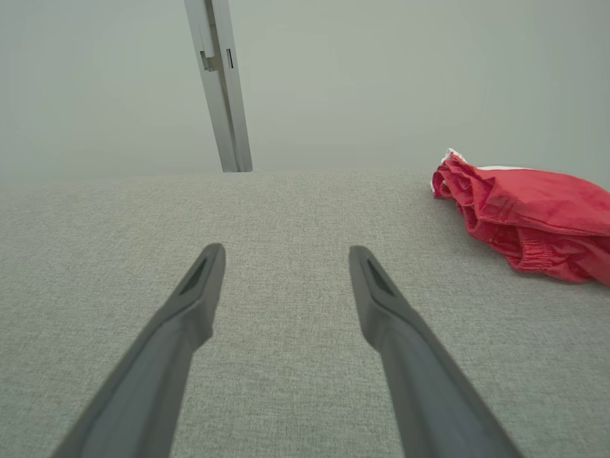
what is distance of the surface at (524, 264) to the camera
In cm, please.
about 24.2cm
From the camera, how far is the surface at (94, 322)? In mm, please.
about 221mm
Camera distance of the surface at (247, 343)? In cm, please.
about 20.6cm
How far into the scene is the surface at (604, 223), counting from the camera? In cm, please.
about 21.6cm
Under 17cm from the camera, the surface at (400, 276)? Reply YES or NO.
NO
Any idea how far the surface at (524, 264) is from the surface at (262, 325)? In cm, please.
about 19.6cm
